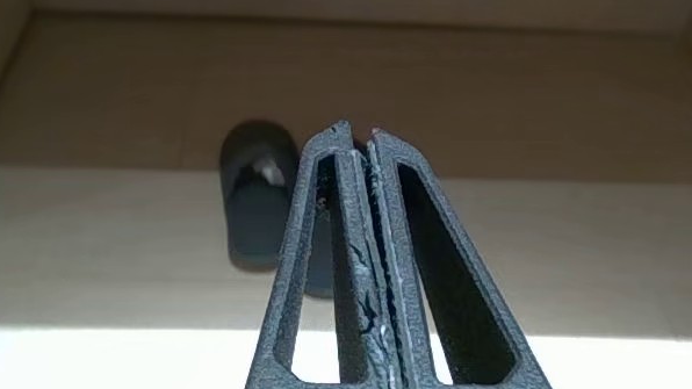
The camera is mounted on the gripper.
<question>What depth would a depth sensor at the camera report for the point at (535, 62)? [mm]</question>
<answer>1272mm.</answer>
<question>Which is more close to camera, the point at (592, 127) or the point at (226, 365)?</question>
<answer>The point at (226, 365).</answer>
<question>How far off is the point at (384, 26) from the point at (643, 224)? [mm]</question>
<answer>548mm.</answer>
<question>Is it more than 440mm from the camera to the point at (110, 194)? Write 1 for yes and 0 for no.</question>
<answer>1</answer>
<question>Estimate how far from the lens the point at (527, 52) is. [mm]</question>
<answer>1286mm.</answer>
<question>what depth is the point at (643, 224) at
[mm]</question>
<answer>1034mm.</answer>
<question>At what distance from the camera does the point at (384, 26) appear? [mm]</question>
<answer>1309mm.</answer>
